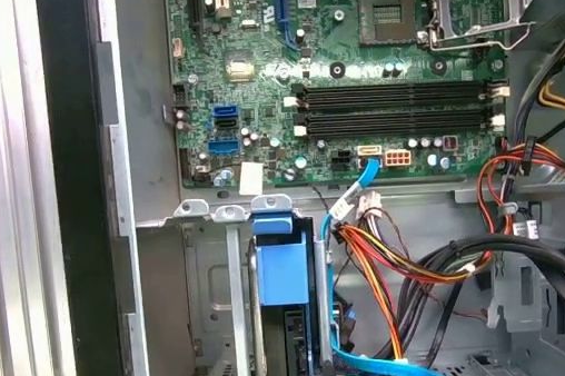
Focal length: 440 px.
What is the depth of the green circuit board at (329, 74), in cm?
33.3
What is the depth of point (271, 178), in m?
0.331
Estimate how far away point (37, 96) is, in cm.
33.9
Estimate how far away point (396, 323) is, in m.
0.289
